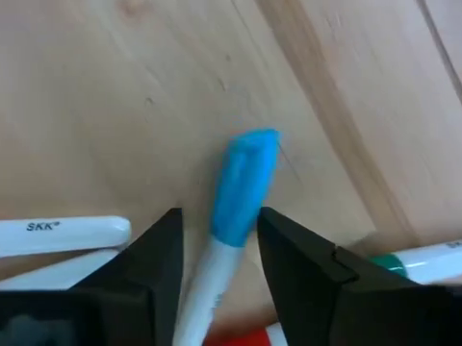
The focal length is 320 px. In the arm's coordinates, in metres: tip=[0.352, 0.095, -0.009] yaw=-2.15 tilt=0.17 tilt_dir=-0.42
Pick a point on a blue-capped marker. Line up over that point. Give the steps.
Blue-capped marker: pixel (240, 197)
Where the gripper would land: (228, 224)
Offset right in the picture ≈ 0.003 m
Offset up in the picture ≈ 0.012 m
Picture right, in the arm's axes = (cos(yaw), sin(yaw)) = (cos(-2.15), sin(-2.15)) = (-0.547, -0.837)
Picture up, in the arm's axes = (-sin(yaw), cos(yaw)) = (0.837, -0.547)
Move = offset right × picture right + offset up × picture up = 0.003 × (-0.547, -0.837) + 0.012 × (0.837, -0.547) = (0.008, -0.009) m
New position = tip + move = (0.352, 0.095) + (0.008, -0.009) = (0.360, 0.086) m
Length of the move = √(0.008² + (-0.009)²) = 0.012 m
Already lined up (within 0.02 m)? 0.012 < 0.02, so yes
